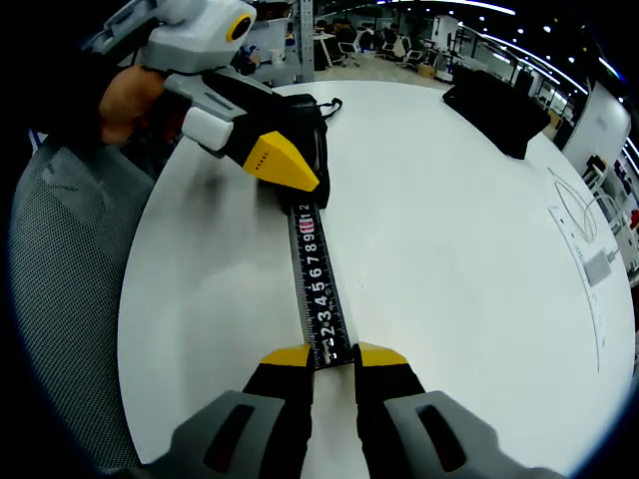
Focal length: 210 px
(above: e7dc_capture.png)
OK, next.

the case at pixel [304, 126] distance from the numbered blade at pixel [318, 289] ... 11.0 cm.
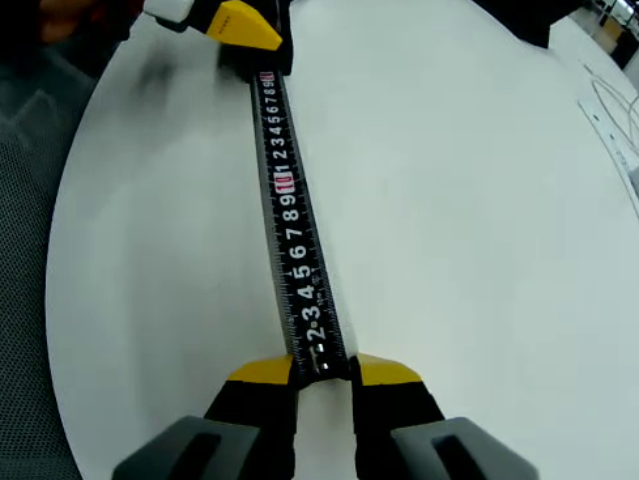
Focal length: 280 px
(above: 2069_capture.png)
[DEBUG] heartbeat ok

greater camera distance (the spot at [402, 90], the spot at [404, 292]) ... The spot at [402, 90].
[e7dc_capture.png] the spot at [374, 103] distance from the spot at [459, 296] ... 34.2 cm.
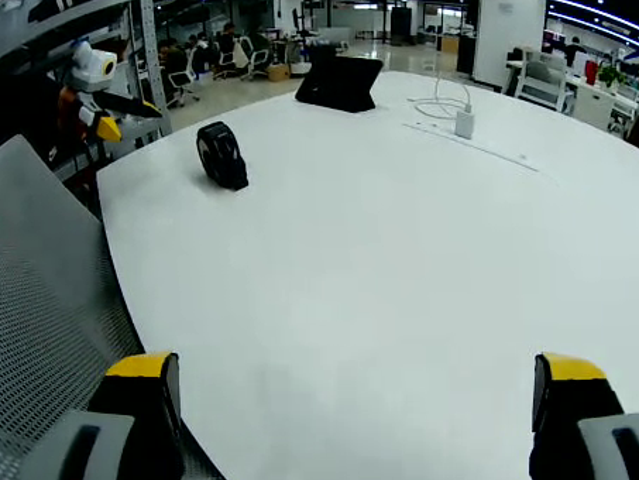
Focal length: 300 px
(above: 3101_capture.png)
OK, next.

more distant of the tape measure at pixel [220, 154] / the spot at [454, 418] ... The tape measure at pixel [220, 154].
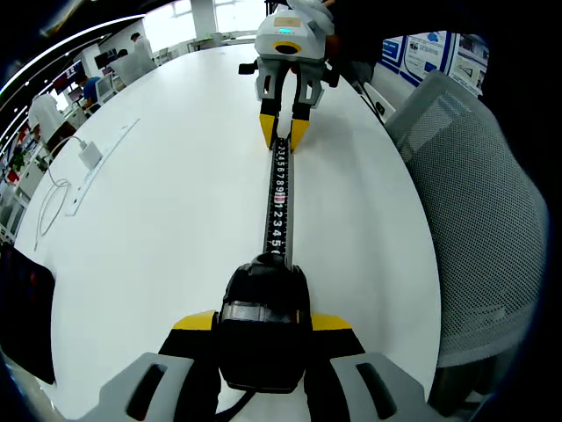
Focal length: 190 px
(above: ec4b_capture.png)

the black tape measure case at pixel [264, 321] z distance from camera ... 7.7 cm.
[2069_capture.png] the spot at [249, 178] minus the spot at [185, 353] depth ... 3.3 cm.
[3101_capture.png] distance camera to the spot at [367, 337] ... 23.0 cm.
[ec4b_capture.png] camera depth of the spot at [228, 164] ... 23.3 cm.
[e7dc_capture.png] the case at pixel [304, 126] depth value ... 12.9 cm.
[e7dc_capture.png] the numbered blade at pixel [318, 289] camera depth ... 12.9 cm.
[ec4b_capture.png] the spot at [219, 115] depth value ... 30.1 cm.
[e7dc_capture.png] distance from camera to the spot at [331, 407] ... 10.3 cm.
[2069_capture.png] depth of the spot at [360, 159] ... 16.4 cm.
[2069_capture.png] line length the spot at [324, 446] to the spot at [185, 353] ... 8.7 cm.
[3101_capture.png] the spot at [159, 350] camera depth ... 22.7 cm.
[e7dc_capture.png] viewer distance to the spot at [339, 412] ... 10.1 cm.
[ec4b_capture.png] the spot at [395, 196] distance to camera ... 20.9 cm.
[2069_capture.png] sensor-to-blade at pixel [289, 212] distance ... 14.0 cm.
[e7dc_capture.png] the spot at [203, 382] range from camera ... 10.7 cm.
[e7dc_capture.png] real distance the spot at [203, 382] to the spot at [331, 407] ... 9.1 cm.
